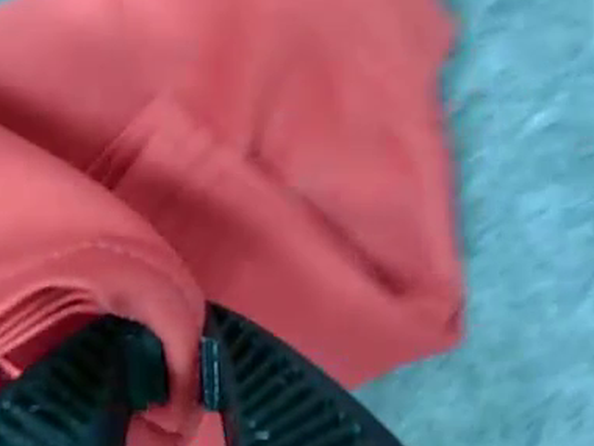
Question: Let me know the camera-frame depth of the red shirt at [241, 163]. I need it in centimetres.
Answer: 17 centimetres, roughly.

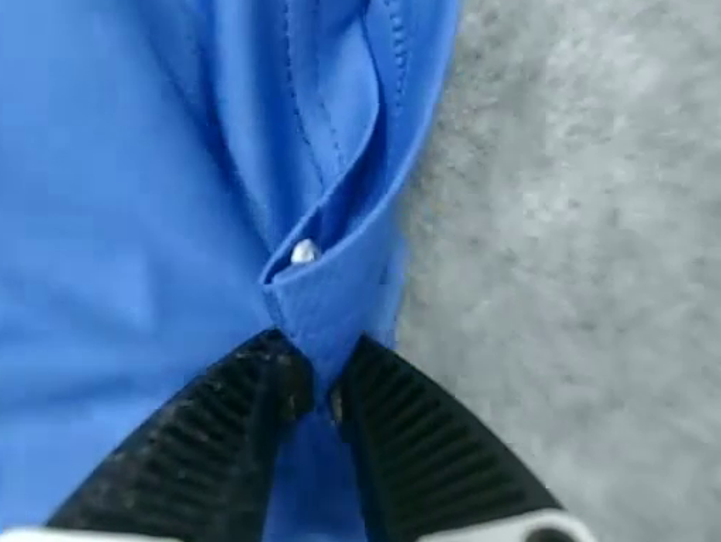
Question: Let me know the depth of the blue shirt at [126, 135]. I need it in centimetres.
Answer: 12 centimetres, roughly.

